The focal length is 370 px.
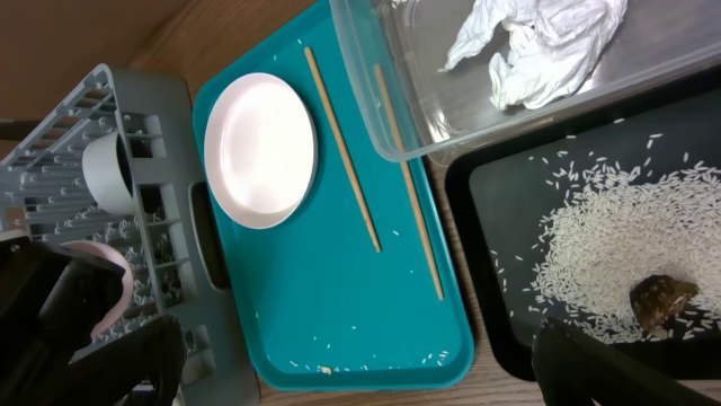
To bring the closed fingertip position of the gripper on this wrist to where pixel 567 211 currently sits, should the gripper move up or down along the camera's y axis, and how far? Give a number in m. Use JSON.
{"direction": "up", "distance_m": 0.027}

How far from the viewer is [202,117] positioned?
0.508m

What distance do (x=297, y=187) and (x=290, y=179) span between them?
16mm

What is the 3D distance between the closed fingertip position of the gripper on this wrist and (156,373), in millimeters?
47

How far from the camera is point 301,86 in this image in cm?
42.3

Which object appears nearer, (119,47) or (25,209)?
(119,47)

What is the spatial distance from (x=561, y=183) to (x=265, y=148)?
32.9cm

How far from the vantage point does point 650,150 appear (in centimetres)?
26.4

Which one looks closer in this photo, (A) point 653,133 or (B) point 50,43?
(A) point 653,133

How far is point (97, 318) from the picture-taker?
286mm

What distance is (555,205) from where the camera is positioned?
0.299 m

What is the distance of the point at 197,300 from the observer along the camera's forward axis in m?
0.467

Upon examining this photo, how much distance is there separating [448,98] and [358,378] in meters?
0.311

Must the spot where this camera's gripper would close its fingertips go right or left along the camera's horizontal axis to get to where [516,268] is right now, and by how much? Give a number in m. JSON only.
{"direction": "right", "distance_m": 0.139}

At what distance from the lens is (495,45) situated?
0.301 metres

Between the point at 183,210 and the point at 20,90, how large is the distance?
476 millimetres

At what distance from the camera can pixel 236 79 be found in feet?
1.559

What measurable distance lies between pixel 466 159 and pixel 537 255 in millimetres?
101

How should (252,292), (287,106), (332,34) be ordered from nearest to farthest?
1. (332,34)
2. (287,106)
3. (252,292)

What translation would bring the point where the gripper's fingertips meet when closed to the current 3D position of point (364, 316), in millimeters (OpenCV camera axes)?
(8, 91, 307)

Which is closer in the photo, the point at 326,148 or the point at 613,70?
the point at 613,70

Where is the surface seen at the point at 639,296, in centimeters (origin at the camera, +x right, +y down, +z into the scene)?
(20.3, 6.8, 26.1)

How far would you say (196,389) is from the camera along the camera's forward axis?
1.437ft

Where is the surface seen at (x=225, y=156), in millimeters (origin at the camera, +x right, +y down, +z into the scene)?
(-177, -61, 493)

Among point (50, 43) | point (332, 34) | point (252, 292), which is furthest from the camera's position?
point (50, 43)

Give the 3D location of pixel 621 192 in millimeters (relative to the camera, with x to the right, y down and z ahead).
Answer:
(200, -7, 274)

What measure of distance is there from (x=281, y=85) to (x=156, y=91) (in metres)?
0.198
